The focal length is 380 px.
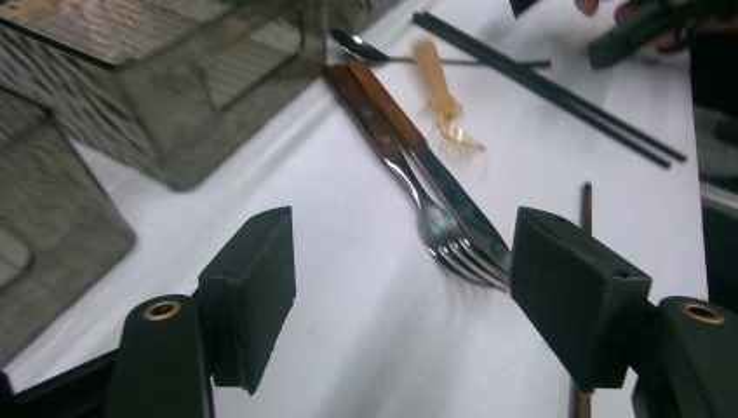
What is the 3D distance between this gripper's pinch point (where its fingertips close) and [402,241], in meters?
0.085

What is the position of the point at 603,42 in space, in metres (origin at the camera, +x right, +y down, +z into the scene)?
(0.140, -0.100, 0.225)

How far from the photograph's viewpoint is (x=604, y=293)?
6.8 cm

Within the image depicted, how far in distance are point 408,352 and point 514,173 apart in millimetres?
132

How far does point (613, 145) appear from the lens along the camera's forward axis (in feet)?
0.836

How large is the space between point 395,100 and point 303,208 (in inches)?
4.50

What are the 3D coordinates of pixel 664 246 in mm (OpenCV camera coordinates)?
(162, 20, 205)

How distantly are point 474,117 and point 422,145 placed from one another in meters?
0.058

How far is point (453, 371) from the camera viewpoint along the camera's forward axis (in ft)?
0.524

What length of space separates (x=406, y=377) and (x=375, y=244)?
0.066 m

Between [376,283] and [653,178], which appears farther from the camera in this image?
[653,178]

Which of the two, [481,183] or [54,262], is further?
[481,183]

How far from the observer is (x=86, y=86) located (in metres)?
0.169

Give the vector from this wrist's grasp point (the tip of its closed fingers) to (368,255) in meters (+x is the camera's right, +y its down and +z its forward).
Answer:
(-0.010, 0.016, 0.078)

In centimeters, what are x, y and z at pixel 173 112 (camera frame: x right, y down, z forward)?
(-9.1, -4.5, 17.5)

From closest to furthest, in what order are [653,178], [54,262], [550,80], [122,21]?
[54,262]
[653,178]
[550,80]
[122,21]

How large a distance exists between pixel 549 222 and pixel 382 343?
0.331 feet

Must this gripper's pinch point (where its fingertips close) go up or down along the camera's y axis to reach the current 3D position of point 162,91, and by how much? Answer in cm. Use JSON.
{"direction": "up", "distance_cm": 5.9}

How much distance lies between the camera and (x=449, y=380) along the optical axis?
158mm

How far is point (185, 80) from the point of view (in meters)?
0.172

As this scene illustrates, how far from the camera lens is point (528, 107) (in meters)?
0.277

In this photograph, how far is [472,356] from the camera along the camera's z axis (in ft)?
0.539

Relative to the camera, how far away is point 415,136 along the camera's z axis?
235 mm

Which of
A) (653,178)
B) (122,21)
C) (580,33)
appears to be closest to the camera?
(653,178)

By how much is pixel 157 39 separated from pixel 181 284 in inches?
9.00

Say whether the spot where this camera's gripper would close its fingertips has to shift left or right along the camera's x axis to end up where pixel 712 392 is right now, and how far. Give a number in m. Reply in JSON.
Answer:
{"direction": "right", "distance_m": 0.035}

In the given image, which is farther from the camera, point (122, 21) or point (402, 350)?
point (122, 21)
